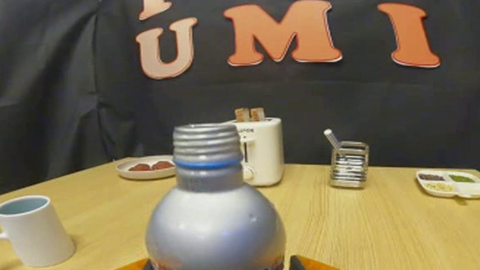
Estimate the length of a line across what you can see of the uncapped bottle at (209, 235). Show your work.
True size ≈ 6.2 cm
Edges: (147, 232), (284, 240)
Apparent size = √((284 - 147)² + (240 - 232)²) = 137 px
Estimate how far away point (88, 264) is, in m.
0.27
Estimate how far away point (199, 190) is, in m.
0.11
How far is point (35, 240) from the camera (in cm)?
23.9
